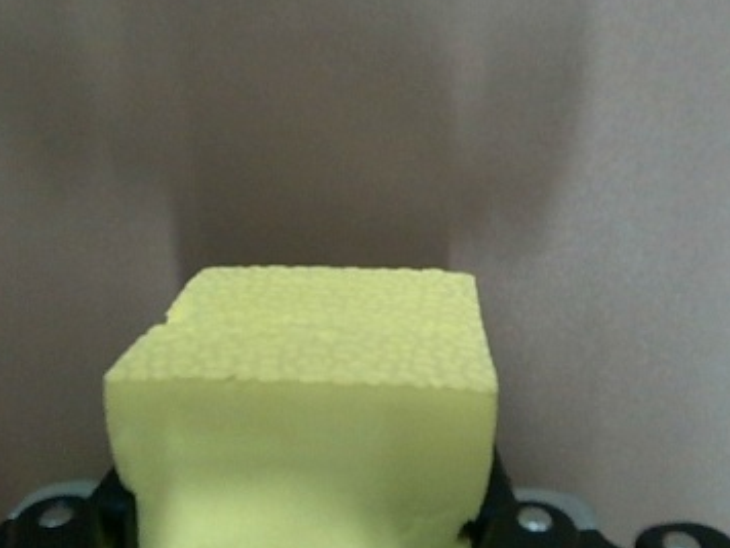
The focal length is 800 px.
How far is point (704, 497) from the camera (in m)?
0.205
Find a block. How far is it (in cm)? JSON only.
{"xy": [304, 419], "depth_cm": 11.4}
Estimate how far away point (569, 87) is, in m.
0.184
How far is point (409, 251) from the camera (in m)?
0.197
